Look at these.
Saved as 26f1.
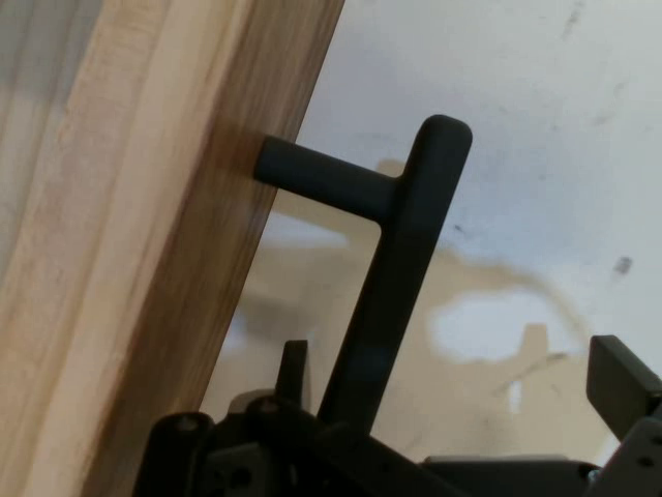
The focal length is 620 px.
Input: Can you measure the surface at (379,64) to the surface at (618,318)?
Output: About 13.2 centimeters.
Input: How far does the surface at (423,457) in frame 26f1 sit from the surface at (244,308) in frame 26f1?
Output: About 8.8 centimeters.
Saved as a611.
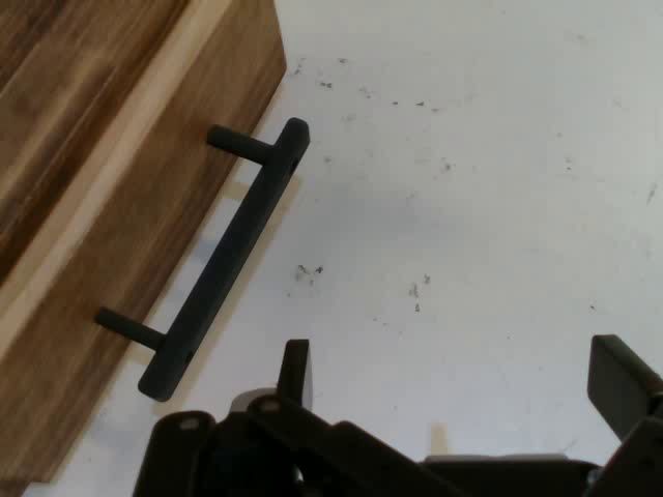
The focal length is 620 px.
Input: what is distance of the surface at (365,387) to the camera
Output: About 37.8 centimeters.
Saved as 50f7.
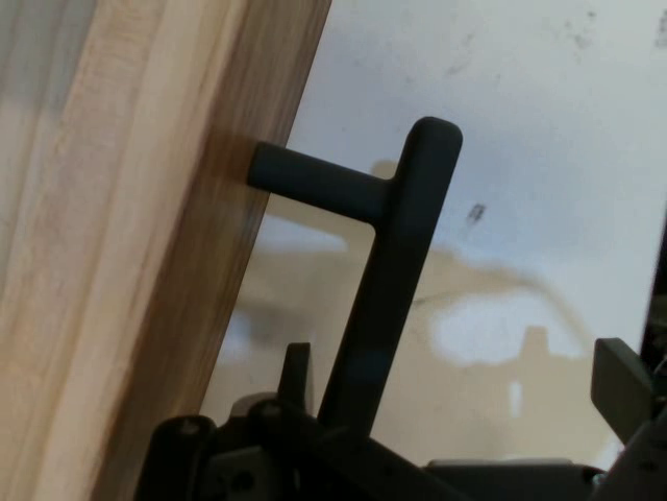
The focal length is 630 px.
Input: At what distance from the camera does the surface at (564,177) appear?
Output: About 24.2 centimeters.
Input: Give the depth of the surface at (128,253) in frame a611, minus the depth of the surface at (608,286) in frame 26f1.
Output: 10.8 centimeters.
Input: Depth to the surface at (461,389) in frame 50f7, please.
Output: About 24.0 centimeters.
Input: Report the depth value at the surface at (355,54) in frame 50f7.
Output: About 24.6 centimeters.
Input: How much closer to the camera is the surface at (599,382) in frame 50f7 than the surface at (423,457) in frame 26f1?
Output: 6.7 centimeters.
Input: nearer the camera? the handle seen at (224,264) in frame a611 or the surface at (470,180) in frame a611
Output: The handle seen at (224,264) in frame a611.
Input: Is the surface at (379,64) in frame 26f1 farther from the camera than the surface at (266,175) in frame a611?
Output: No.
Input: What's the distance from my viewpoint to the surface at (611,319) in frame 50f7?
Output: About 23.9 centimeters.
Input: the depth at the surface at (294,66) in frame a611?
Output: About 47.9 centimeters.
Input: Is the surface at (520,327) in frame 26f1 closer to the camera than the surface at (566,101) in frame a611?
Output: Yes.
